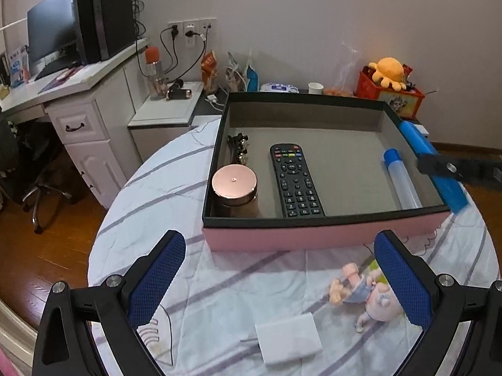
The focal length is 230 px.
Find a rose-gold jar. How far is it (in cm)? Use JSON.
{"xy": [234, 185], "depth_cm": 21.4}
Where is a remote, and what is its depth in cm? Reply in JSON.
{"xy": [300, 202], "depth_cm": 24.9}
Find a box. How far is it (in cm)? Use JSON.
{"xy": [343, 137], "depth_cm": 37.1}
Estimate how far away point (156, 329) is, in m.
0.146
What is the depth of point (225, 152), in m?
0.304
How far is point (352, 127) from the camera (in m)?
0.388
